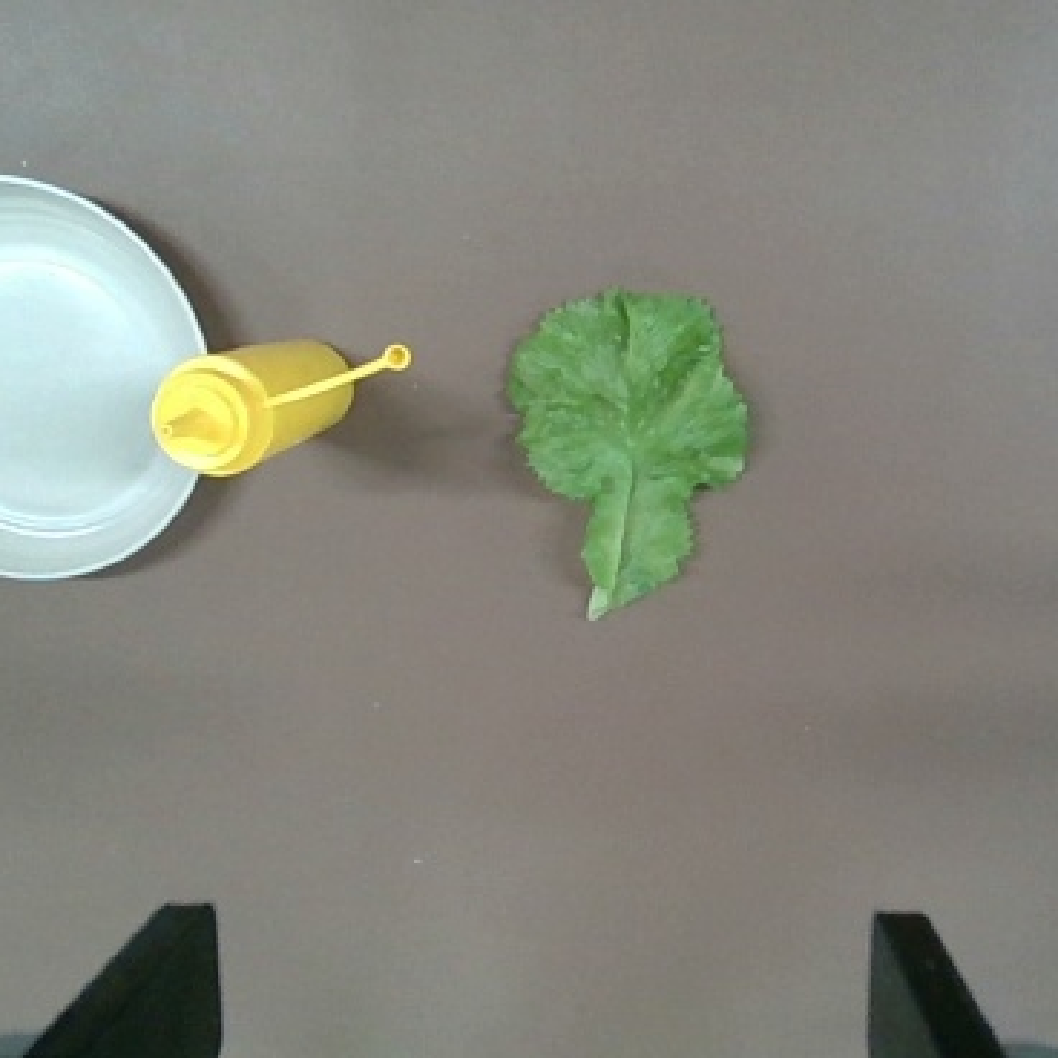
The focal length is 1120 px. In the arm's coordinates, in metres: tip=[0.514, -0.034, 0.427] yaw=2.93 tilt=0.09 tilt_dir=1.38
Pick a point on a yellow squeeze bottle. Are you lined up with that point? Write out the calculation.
Yellow squeeze bottle: at (240, 406)
Spot straight below the gripper: (596, 487)
Gap right in the picture ≈ -0.132 m
Gap up in the picture ≈ 0.057 m
Picture right, in the arm's axes = (cos(yaw), sin(yaw)) = (cos(2.93), sin(2.93)) = (-0.978, 0.210)
Picture up, in the arm's axes = (-sin(yaw), cos(yaw)) = (-0.210, -0.978)
Move = gap right × picture right + gap up × picture up = -0.132 × (-0.978, 0.210) + 0.057 × (-0.210, -0.978) = (0.117, -0.083) m
Goal = tip + move = (0.514, -0.034) + (0.117, -0.083) = (0.631, -0.117) m
Distance to move = √(0.117² + (-0.083)²) = 0.143 m
Lined up (within 0.02 m)? 0.143 ≥ 0.02, so no
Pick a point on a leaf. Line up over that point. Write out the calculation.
Leaf: at (631, 406)
Spot straight below the gripper: (596, 487)
Gap right in the picture ≈ 0.019 m
Gap up in the picture ≈ 0.042 m
Picture right, in the arm's axes = (cos(yaw), sin(yaw)) = (cos(2.93), sin(2.93)) = (-0.978, 0.210)
Picture up, in the arm's axes = (-sin(yaw), cos(yaw)) = (-0.210, -0.978)
Move = gap right × picture right + gap up × picture up = 0.019 × (-0.978, 0.210) + 0.042 × (-0.210, -0.978) = (-0.027, -0.037) m
Goal = tip + move = (0.514, -0.034) + (-0.027, -0.037) = (0.487, -0.071) m
Distance to move = √((-0.027)² + (-0.037)²) = 0.046 m
Lined up to begin with (within 0.02 m)? 0.046 ≥ 0.02, so no
